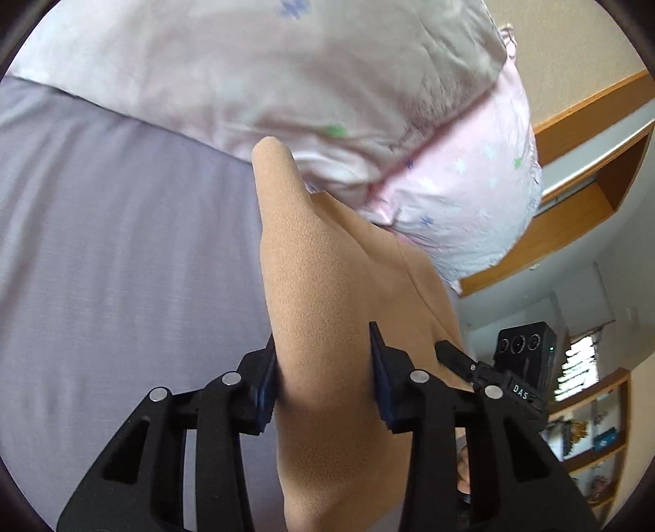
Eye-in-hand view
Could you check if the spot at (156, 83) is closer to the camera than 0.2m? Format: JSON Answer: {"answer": true}
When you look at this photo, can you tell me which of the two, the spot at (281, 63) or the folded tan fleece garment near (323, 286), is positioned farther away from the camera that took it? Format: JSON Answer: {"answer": "spot at (281, 63)"}
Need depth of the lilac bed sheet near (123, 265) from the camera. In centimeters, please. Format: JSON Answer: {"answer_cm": 10.3}
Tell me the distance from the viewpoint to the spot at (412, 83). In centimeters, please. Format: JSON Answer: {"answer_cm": 18.4}
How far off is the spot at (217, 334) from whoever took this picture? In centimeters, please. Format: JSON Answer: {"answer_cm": 13.2}
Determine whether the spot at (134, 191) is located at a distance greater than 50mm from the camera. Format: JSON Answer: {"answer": true}
